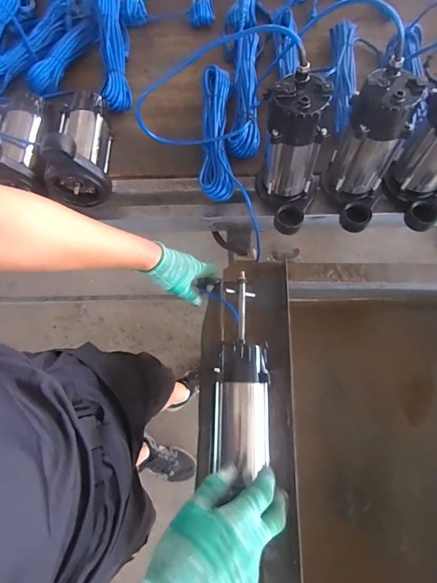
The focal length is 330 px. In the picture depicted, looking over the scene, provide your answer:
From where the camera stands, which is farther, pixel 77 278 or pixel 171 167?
pixel 77 278

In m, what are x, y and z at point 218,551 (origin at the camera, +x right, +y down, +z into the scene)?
(0.000, 0.238, 0.307)

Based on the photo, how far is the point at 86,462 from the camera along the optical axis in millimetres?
353

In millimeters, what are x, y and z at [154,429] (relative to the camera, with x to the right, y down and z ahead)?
(-252, 540, 1313)

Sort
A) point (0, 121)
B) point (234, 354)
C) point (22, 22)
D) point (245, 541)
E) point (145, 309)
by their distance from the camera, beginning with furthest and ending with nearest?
1. point (145, 309)
2. point (22, 22)
3. point (0, 121)
4. point (234, 354)
5. point (245, 541)

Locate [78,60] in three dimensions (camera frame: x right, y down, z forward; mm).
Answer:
(-354, -585, 821)

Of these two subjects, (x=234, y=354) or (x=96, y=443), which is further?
(x=234, y=354)

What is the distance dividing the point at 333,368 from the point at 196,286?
0.392 meters

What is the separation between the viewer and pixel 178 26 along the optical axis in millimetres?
858

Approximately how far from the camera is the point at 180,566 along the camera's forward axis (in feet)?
0.979

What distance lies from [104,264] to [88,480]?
26.3 cm

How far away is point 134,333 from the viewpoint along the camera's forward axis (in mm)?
1405

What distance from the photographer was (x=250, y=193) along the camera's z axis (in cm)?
70.4

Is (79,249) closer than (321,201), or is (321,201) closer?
(79,249)

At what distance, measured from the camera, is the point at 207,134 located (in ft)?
2.266

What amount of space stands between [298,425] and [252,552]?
46.3 centimetres

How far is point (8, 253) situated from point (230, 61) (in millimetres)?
736

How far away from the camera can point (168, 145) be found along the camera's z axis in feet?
2.331

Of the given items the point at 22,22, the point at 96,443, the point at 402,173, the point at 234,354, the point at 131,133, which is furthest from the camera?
the point at 22,22

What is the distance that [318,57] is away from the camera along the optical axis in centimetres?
80.9

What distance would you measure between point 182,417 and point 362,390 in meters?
0.800

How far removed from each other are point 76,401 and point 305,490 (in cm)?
53.3

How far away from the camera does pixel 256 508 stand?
336 millimetres
